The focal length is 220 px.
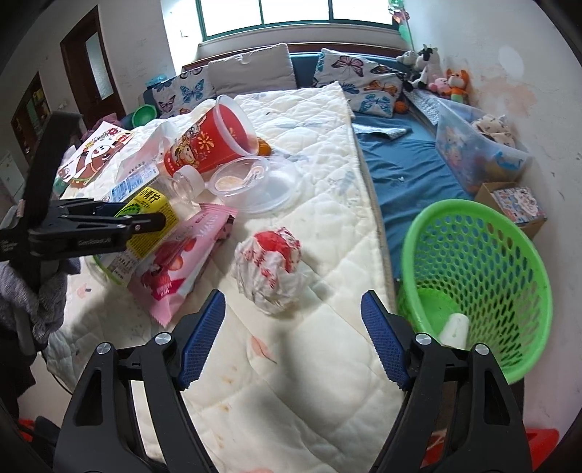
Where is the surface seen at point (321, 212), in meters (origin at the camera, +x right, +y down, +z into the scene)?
(0.029, -0.023, 0.225)

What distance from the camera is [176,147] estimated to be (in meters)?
0.24

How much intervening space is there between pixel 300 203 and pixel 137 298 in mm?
188

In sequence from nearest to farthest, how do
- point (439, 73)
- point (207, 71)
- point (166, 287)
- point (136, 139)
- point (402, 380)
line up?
point (402, 380) < point (166, 287) < point (136, 139) < point (439, 73) < point (207, 71)

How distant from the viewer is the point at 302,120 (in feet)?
1.25

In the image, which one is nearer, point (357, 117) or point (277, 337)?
point (277, 337)

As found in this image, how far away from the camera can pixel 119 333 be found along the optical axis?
0.15 m

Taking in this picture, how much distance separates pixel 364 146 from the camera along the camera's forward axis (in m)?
0.87

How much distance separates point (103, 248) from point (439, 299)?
1.825 ft

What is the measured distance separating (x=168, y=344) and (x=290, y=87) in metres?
1.58

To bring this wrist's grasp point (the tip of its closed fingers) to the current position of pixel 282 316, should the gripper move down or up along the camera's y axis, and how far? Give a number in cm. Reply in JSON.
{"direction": "down", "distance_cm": 2.5}

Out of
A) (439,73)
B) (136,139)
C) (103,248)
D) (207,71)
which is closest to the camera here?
(103,248)

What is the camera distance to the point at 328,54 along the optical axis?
1103mm

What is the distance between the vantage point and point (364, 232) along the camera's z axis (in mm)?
206

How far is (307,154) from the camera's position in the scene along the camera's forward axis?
29.9cm

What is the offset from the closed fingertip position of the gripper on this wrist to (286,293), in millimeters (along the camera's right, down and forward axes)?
(-5, 2, 16)

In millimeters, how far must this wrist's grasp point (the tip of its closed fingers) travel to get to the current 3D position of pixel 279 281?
16

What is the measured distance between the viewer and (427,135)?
0.95 metres

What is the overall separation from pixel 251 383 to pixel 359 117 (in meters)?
1.29

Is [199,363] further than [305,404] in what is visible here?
No

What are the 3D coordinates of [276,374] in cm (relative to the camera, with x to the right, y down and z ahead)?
(-1.2, 9.7, 13.4)

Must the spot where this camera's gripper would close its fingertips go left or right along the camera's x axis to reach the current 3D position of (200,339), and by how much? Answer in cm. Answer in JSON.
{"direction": "left", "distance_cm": 3.9}

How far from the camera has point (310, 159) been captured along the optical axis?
0.29m

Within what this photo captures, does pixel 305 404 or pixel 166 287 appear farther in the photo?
pixel 166 287

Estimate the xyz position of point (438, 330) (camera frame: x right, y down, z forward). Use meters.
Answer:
(0.295, 0.194, 0.353)

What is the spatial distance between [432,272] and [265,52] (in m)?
1.55

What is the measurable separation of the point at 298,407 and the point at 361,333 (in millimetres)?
70
